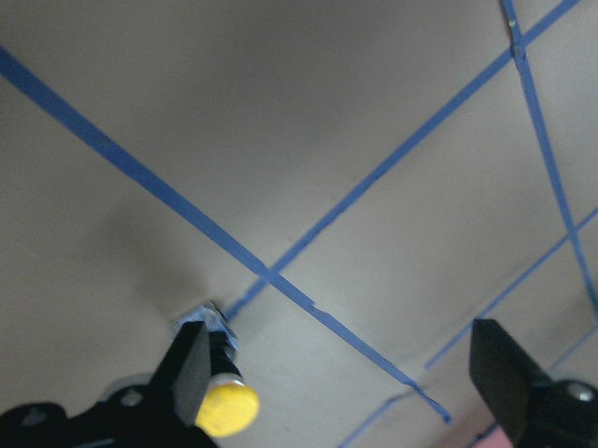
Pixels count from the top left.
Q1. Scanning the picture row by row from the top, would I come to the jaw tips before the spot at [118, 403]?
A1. yes

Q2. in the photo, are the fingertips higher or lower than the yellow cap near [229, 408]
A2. higher

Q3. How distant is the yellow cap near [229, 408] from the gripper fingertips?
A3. around 12.5cm

